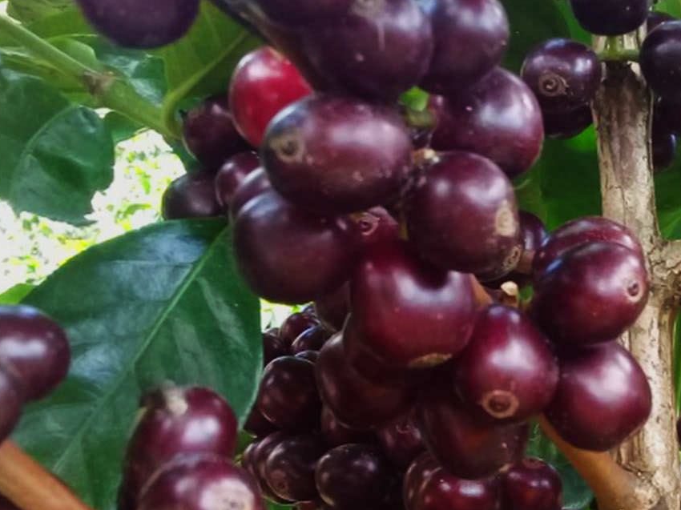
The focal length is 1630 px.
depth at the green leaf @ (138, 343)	0.23 m
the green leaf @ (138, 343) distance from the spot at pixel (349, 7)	0.09 m
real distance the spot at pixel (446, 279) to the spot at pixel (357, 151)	0.02 m
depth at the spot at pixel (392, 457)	0.24 m
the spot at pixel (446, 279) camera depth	0.18 m
